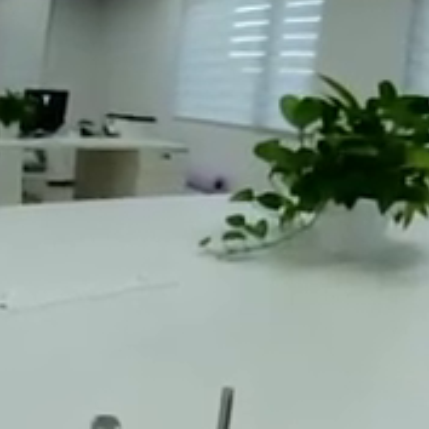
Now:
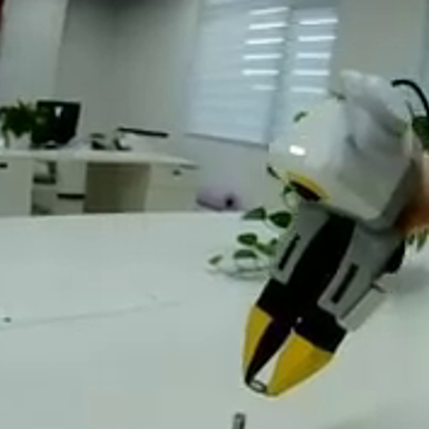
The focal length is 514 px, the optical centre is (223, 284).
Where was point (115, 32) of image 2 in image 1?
[101, 19]
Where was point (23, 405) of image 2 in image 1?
[19, 387]
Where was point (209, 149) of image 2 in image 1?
[198, 131]
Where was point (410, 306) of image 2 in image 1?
[398, 283]
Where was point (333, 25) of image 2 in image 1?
[319, 6]
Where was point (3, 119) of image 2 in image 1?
out of view
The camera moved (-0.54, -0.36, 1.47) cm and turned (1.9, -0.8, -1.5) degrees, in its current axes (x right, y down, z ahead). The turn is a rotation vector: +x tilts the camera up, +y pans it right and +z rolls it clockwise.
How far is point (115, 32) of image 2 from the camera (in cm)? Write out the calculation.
Same point in image 1: (101, 19)
Lens distortion: too large to triangulate
Depth ≈ 544.3 cm
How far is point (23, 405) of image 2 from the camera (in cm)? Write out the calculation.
Same point in image 1: (19, 387)
Lens distortion: too large to triangulate
Depth ≈ 42.2 cm
